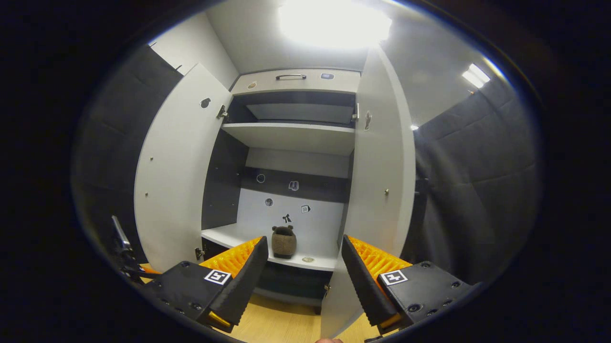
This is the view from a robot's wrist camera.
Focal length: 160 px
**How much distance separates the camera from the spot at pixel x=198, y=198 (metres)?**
I'd estimate 0.504 metres.

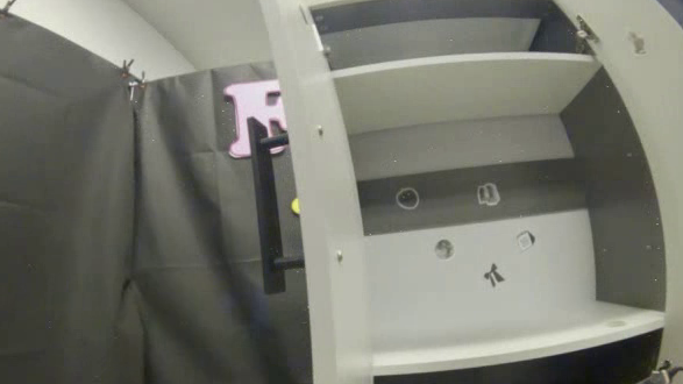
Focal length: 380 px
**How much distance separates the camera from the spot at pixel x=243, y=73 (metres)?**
I'd estimate 1.326 metres.

